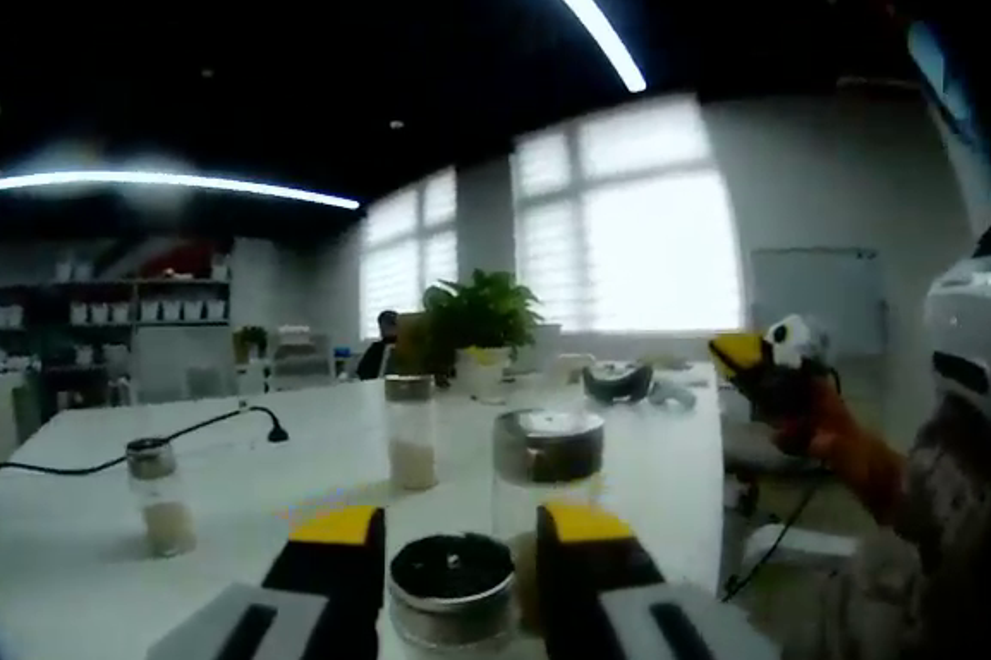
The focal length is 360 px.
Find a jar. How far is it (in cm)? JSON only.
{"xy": [409, 392], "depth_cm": 36.5}
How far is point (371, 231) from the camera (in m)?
4.277
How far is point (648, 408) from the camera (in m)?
0.706
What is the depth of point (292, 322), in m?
4.927
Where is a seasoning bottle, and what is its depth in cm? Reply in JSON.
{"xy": [547, 452], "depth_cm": 14.5}
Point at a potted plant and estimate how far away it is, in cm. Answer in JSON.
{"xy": [481, 318], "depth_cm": 105.2}
